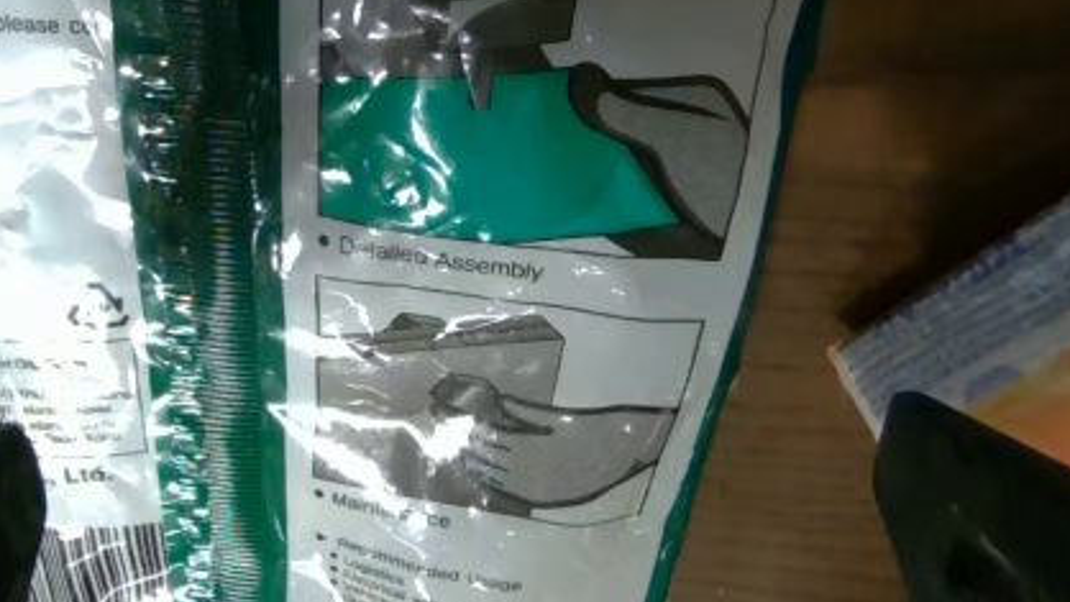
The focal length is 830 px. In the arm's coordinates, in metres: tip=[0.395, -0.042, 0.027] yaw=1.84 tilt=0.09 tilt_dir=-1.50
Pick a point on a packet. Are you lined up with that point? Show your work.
Packet: at (472, 541)
Spot straight below the gripper: (450, 368)
Offset right in the picture ≈ 0.003 m
Offset up in the picture ≈ -0.033 m
Picture right, in the arm's axes = (cos(yaw), sin(yaw)) = (cos(1.84), sin(1.84)) = (-0.266, 0.964)
Picture up, in the arm's axes = (-sin(yaw), cos(yaw)) = (-0.964, -0.266)
Move = offset right × picture right + offset up × picture up = 0.003 × (-0.266, 0.964) + (-0.033) × (-0.964, -0.266) = (0.031, 0.012) m
Goal = tip + move = (0.395, -0.042) + (0.031, 0.012) = (0.426, -0.030) m
Length of the move = √(0.031² + 0.012²) = 0.033 m
Lined up (within 0.02 m)? 0.033 ≥ 0.02, so no
